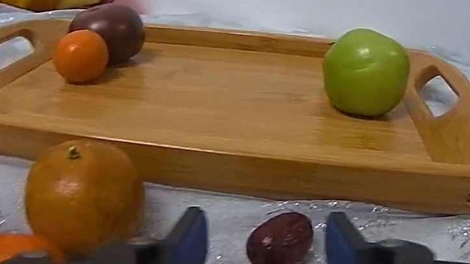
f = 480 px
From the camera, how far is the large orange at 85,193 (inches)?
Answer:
6.9 in
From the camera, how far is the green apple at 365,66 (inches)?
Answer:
12.0 in
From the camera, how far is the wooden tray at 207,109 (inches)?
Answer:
12.5 in
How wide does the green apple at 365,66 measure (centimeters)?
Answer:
5.7 cm
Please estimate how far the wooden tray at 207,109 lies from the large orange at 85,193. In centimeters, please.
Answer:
14.9 cm
